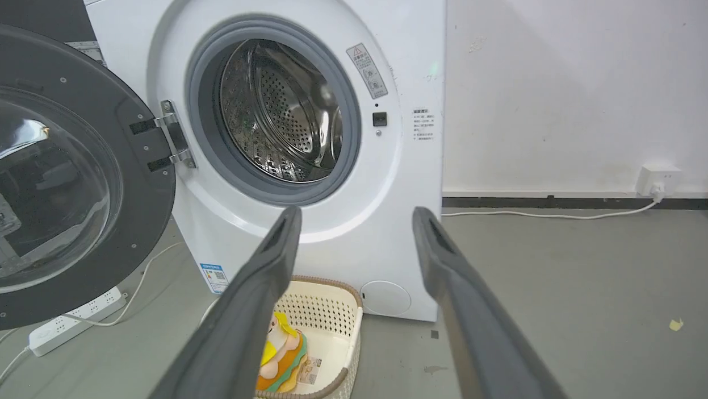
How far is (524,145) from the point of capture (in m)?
0.909

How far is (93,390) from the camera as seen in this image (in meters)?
0.594

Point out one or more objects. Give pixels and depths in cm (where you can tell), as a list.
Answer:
- wall socket [657, 178]: 82.4 cm
- white power strip [72, 324]: 74.4 cm
- door [62, 172]

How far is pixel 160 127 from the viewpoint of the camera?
1.702ft

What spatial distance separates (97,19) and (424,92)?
581mm

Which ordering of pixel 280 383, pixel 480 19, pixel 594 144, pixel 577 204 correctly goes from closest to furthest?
pixel 280 383 → pixel 480 19 → pixel 594 144 → pixel 577 204

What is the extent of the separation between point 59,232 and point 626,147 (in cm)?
141.0

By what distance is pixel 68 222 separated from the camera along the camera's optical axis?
44.8 cm

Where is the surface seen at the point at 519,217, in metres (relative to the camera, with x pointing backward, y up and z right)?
(-0.979, -0.062, 0.579)

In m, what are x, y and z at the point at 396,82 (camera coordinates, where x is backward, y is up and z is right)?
(-0.395, 0.167, 0.060)

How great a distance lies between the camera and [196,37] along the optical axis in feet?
1.498

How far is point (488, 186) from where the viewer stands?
3.311ft

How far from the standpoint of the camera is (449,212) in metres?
1.060

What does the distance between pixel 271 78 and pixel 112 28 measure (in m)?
0.366

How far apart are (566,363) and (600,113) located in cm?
71.3

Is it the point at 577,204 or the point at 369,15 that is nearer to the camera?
the point at 369,15

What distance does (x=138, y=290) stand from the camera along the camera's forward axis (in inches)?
34.80

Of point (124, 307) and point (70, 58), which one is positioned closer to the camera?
point (70, 58)
